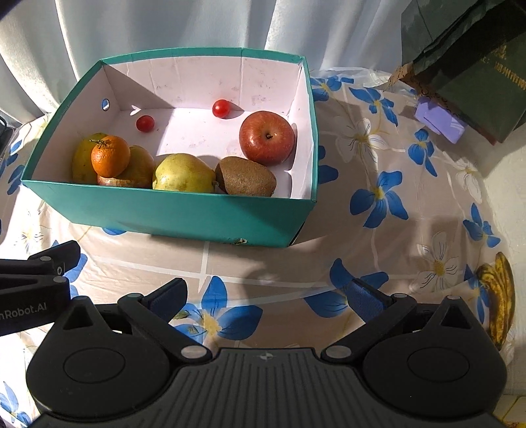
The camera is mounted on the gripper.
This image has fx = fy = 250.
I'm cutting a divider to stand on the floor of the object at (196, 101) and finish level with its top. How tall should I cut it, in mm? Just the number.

104

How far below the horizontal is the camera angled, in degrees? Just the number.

65

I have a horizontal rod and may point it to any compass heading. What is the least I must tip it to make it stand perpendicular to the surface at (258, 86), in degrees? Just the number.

1

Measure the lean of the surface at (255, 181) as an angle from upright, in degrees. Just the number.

70

